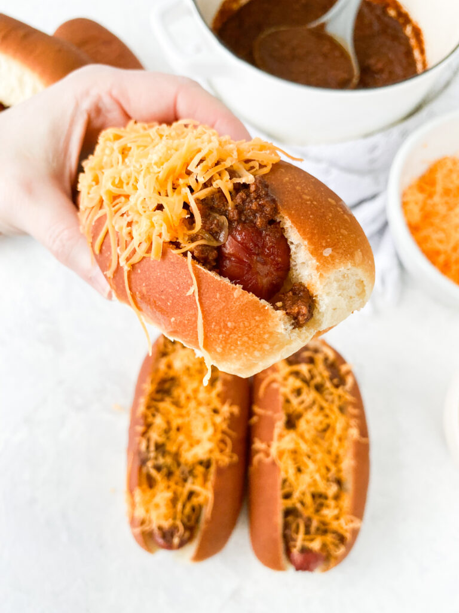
[INFO] width of the toasted bun @ (239, 309) in scene: 6cm
[INFO] grip width for the plain hot dog bun @ (201, 287): 7cm
